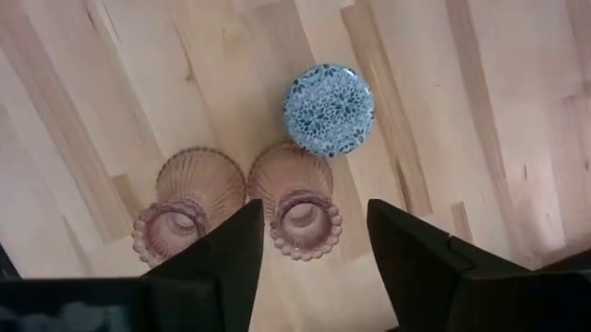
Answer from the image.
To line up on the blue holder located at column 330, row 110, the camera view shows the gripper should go up.
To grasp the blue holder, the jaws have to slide right.
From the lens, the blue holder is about 7.8 in away.
